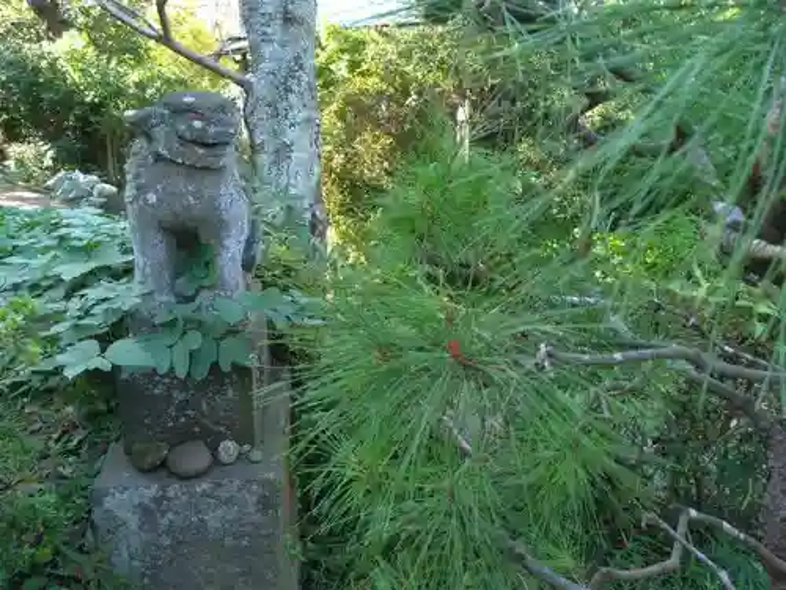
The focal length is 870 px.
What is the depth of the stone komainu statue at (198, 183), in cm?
144.7
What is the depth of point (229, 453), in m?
1.52
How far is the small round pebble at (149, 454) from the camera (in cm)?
150.5
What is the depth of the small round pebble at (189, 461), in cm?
150.4
